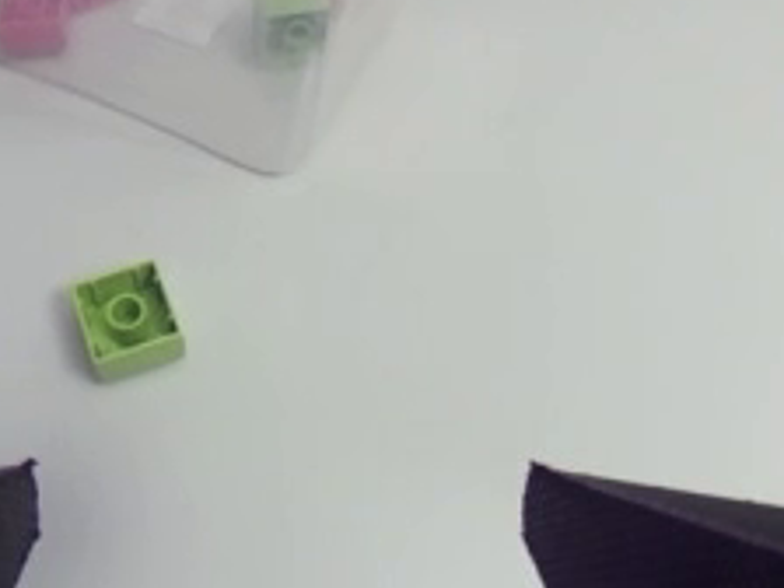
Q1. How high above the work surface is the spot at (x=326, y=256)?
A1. 0.0 inches

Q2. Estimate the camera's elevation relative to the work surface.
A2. 10.4 inches

